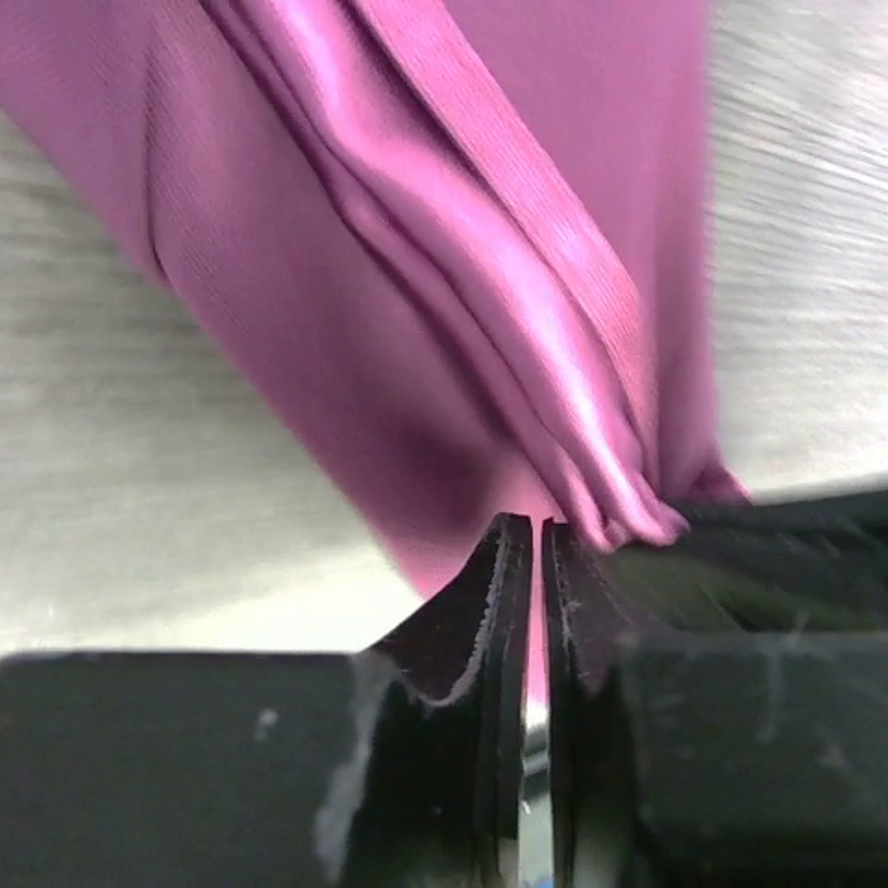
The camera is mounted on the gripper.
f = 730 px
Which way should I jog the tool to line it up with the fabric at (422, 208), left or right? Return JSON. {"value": "left"}
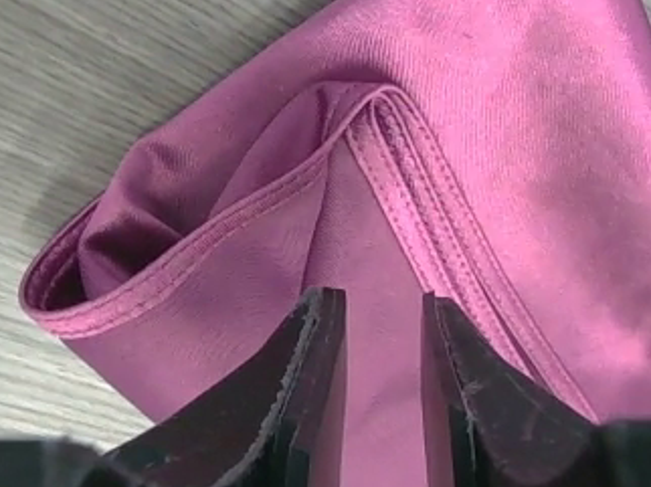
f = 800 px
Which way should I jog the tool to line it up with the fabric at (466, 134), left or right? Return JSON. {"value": "right"}
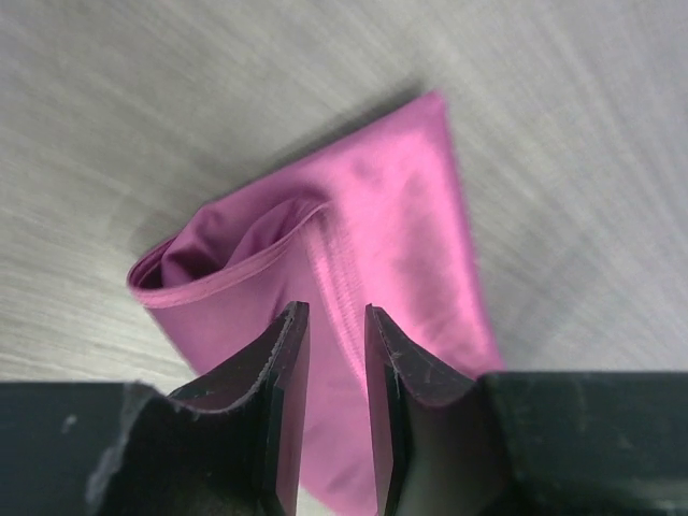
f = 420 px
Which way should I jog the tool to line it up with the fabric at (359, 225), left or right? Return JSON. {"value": "right"}
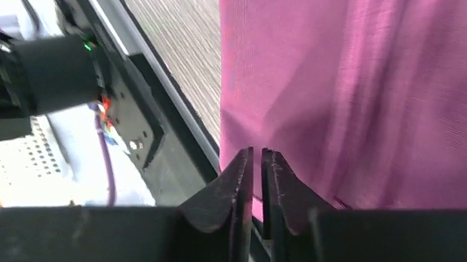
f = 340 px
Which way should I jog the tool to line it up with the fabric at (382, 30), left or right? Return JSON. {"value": "right"}
